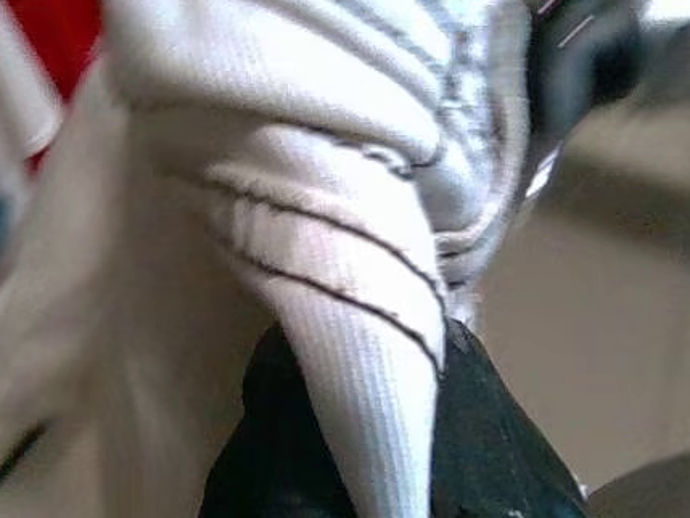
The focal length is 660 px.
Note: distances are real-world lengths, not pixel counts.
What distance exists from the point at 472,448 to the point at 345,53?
0.04 m

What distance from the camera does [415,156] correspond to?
2.81 inches

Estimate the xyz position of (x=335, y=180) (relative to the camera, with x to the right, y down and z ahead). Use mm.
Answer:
(-1, -7, 60)

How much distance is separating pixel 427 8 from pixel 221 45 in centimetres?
2.2

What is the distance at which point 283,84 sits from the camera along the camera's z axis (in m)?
0.06

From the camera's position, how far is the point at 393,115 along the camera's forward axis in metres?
0.07

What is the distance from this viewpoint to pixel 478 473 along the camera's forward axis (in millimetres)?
60

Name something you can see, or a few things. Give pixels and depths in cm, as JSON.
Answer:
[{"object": "white garment", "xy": [381, 386], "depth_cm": 5.6}]

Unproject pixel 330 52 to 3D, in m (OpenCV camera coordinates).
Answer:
(-0.001, -0.020, 0.064)

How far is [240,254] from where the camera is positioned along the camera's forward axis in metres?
0.06

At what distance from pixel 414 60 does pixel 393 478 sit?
4.2 cm

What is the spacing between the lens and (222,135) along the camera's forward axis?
0.213 ft

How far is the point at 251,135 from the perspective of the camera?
0.06m

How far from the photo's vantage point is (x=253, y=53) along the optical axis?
62 mm

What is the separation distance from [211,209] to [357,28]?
0.02 meters
